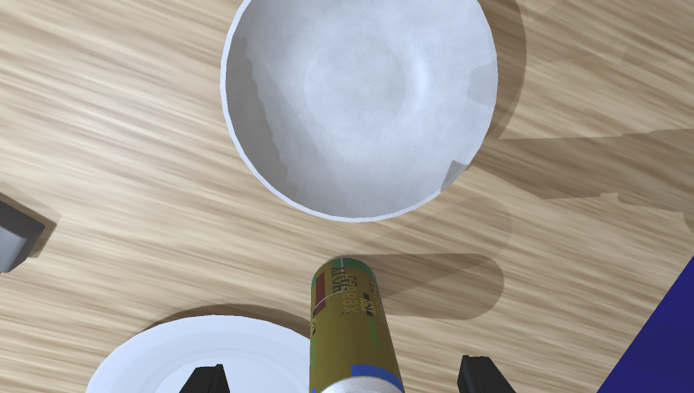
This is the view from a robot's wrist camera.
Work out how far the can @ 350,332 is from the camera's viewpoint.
Looks like 23.9 cm.
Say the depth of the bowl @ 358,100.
28.4 cm or so.
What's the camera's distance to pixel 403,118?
The camera is 29.0 cm from pixel 403,118.
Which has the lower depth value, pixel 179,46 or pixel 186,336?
The closer one is pixel 179,46.
